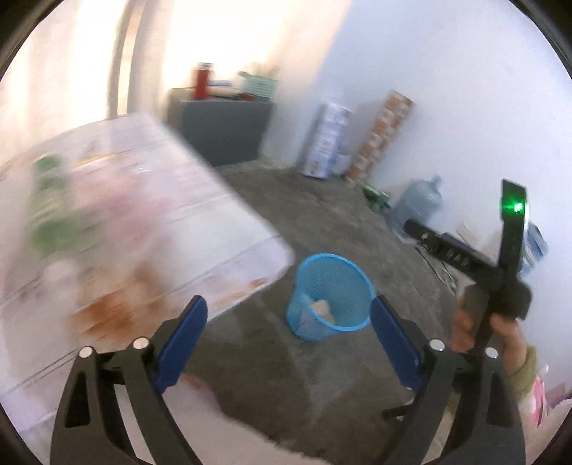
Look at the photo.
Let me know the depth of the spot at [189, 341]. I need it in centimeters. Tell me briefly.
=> The camera is 8.5 cm from the spot at [189, 341].
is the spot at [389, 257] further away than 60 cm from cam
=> yes
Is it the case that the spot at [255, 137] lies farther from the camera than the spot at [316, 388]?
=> yes
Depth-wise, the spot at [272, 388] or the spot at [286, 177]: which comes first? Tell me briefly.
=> The spot at [272, 388] is closest.
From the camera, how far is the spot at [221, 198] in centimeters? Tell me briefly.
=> Its depth is about 28.3 cm.
